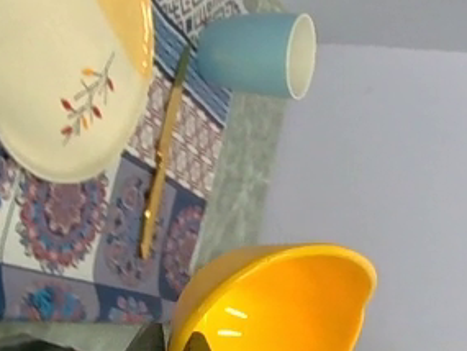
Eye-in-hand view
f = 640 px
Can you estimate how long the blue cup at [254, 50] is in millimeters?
Around 122 millimetres.

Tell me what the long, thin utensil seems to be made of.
Gold-colored metal

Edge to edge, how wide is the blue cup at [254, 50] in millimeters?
Around 76 millimetres.

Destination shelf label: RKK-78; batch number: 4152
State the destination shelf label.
The destination shelf label is RKK-78.

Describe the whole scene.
A cream plate with a leafy sprig design sits on a patterned placemat beside a gold-colored utensil, with a blue cup nearby. A glossy yellow container is close to the camera, next to dark gripper parts at the bottom edge. The surface under the placemat is grayish green, and a plain pale area fills the right side.

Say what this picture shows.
A place setting with a decorated plate, a gold-colored utensil and a blue cup is shown, with a shiny yellow container near the camera.

